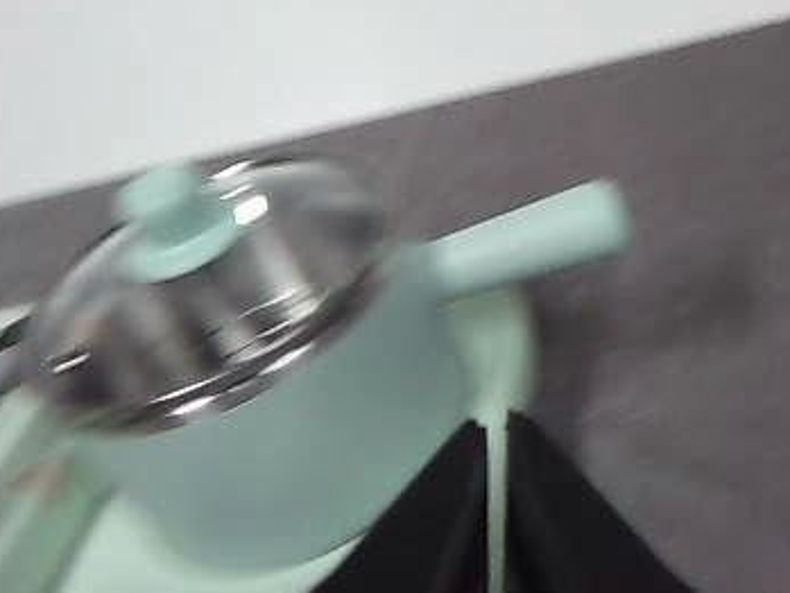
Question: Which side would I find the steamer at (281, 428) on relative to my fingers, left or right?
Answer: left

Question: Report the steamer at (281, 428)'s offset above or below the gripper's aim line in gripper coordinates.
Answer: 0.126 m down

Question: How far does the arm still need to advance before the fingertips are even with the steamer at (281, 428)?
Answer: 0.195 m

